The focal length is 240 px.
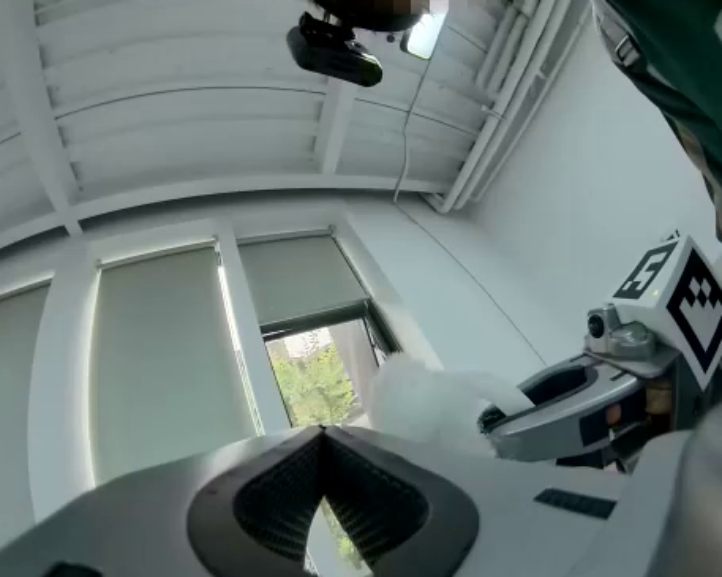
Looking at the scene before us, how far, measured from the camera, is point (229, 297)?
92.8 cm

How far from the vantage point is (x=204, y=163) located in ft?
3.691

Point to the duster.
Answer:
(427, 399)

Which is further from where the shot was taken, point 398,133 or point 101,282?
point 398,133

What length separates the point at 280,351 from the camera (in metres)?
1.223

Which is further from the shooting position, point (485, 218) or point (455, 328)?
point (485, 218)

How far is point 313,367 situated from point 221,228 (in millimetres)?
943

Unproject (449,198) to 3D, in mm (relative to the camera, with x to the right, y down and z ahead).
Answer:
(791, -797, 2063)

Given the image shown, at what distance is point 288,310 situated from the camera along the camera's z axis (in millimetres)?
1208

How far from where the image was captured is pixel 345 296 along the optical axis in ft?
4.569

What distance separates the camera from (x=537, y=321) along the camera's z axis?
1595 millimetres

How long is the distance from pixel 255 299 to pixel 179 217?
0.677 m

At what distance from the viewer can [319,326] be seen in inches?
53.08

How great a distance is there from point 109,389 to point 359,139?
6.596 feet

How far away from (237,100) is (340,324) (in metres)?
1.400

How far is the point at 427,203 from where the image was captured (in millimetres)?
2150

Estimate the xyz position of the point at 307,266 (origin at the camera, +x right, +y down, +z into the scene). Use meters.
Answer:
(-0.327, -0.140, 1.441)
